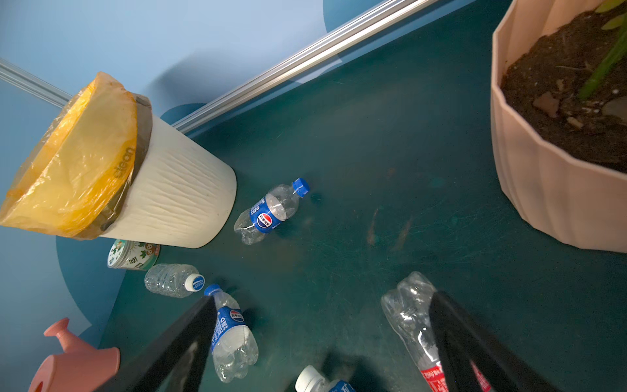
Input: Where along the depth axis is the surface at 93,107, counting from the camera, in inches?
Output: around 13 inches
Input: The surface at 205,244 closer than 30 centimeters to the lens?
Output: no
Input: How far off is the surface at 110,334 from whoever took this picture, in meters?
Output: around 0.60 meters
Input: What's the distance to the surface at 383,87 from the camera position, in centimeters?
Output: around 43 centimeters
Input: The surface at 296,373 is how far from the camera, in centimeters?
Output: around 31 centimeters
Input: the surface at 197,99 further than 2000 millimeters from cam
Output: no
